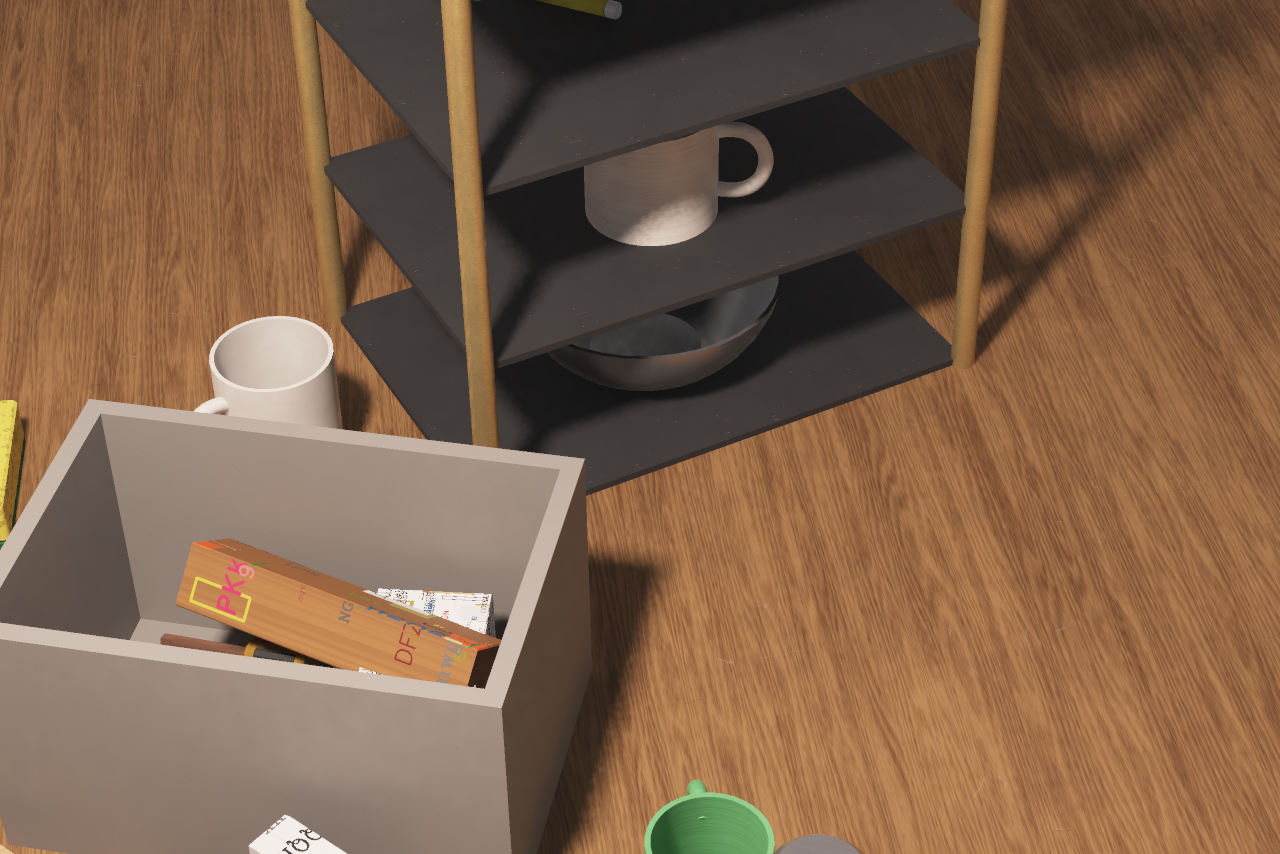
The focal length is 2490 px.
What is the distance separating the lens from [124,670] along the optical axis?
1314mm

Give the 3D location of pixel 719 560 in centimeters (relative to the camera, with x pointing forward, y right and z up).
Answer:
(160.8, 5.1, -8.6)

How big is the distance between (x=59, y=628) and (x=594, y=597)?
0.34 metres

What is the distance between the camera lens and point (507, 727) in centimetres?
129.5

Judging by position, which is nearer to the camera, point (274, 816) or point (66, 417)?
point (274, 816)

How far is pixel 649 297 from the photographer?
1.60 m

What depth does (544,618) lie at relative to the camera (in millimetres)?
1361

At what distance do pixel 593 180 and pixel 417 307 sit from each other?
0.23m

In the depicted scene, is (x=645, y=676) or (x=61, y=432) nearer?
(x=645, y=676)

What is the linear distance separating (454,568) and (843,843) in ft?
1.12

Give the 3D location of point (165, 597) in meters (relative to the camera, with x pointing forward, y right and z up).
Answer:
(1.552, -0.295, -0.106)

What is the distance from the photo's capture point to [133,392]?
1749 millimetres

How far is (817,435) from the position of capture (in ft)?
5.59

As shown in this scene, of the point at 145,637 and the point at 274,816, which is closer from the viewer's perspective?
the point at 274,816

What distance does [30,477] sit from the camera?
1680 millimetres

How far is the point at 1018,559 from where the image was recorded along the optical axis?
5.266 ft

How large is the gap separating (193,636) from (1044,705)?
20.74 inches
